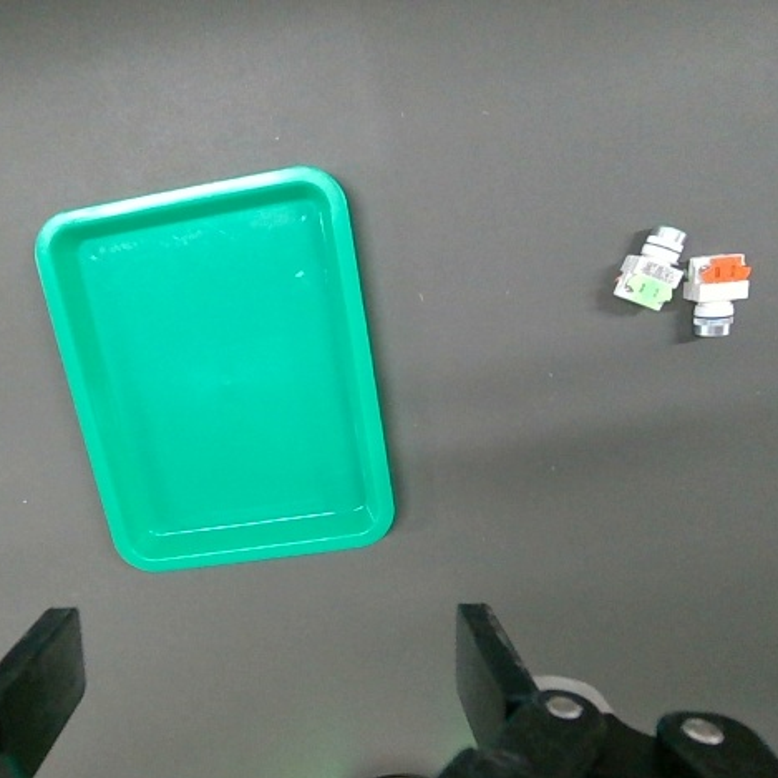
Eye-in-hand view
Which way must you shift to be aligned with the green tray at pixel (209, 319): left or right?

Left, as far as I can tell.

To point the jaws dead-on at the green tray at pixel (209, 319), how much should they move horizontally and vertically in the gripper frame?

Go 8.0 cm left and 10.2 cm up.

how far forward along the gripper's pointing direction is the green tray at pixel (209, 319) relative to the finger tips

Around 41.3 cm forward.

